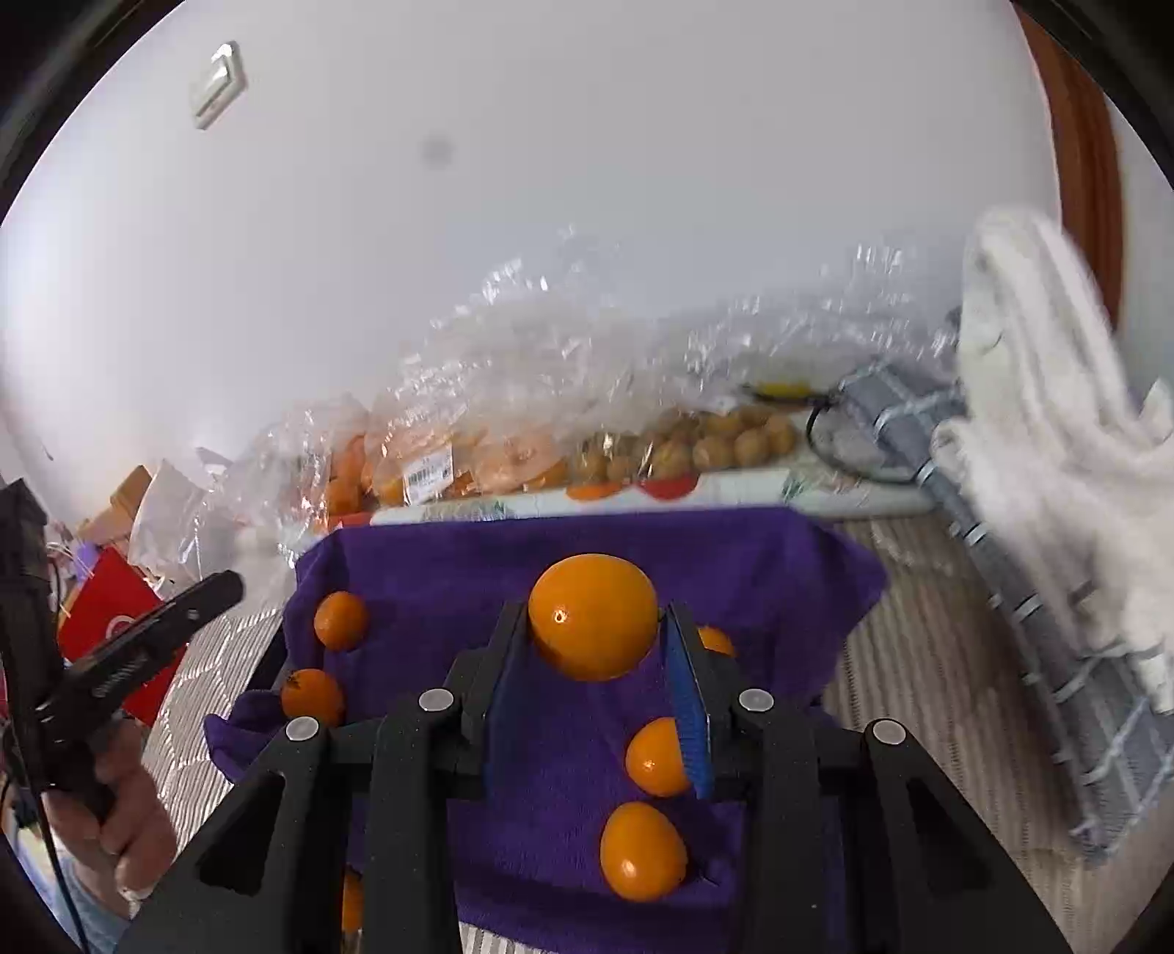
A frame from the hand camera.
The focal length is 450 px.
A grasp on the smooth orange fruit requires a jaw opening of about 33mm.
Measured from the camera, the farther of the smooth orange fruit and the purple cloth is the purple cloth.
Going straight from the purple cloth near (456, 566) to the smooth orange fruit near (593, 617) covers 198mm.
